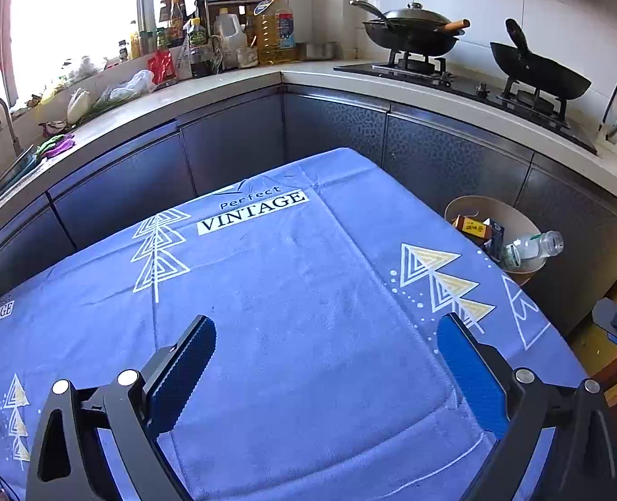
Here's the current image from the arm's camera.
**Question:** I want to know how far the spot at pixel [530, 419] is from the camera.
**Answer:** 4.4 cm

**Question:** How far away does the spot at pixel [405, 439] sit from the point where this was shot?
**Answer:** 19.4 cm

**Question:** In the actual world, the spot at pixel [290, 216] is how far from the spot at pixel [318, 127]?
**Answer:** 53.9 cm

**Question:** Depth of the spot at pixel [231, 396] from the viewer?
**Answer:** 22.9 cm

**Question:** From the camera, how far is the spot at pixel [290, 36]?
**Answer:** 86.1 cm

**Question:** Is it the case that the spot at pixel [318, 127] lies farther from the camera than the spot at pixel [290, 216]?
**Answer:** yes

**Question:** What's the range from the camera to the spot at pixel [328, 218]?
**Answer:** 39.0 cm

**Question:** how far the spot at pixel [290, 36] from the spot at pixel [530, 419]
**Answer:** 121.2 cm

